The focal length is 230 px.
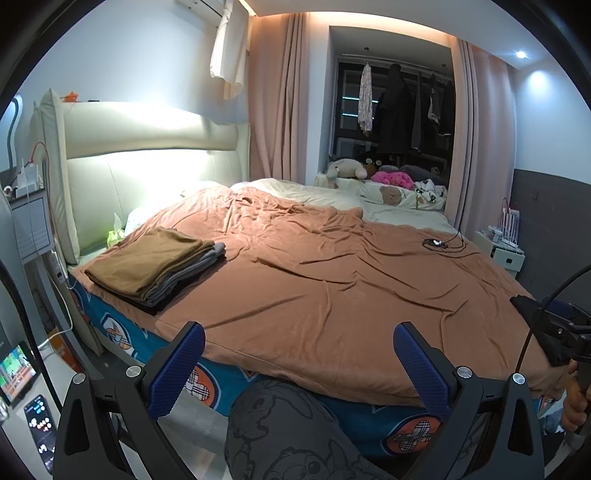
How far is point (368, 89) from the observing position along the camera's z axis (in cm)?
166.4

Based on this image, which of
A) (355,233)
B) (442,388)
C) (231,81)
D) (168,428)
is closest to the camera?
(442,388)

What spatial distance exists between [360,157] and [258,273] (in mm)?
2205

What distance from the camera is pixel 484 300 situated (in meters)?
0.516

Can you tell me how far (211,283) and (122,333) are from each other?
0.943ft

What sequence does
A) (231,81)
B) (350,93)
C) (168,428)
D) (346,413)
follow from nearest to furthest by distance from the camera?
1. (346,413)
2. (168,428)
3. (231,81)
4. (350,93)

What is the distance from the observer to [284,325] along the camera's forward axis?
1.411 feet

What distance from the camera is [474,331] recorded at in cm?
39.5

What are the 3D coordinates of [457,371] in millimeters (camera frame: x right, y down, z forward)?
(62, 45, 62)

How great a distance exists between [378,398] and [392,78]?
245.8 cm

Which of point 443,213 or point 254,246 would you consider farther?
point 443,213

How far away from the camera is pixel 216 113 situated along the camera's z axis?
1.419 metres

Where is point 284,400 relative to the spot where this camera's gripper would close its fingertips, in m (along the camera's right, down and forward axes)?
(-0.019, 0.188, 0.162)

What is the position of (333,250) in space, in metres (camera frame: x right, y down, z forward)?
(0.138, -0.015, 0.840)

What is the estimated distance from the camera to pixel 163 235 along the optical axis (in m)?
0.621

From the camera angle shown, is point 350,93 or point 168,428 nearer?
point 168,428

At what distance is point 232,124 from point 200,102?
39.2 centimetres

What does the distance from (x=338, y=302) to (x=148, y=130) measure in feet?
3.821

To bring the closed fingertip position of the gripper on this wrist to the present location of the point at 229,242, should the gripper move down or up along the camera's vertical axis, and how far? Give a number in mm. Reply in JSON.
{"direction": "up", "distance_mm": 81}

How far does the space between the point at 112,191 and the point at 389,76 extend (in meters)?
2.419

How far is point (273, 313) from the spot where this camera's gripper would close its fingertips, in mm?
351

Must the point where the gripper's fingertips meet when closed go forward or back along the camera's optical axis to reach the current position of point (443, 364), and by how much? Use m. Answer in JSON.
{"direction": "back", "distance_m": 0.061}

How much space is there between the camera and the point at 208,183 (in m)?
1.090

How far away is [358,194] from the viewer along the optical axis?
1.846 metres

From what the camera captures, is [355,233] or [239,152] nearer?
[355,233]

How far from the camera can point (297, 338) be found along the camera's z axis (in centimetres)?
40.0

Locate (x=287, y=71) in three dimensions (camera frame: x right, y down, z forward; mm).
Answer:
(-80, -1544, 1436)
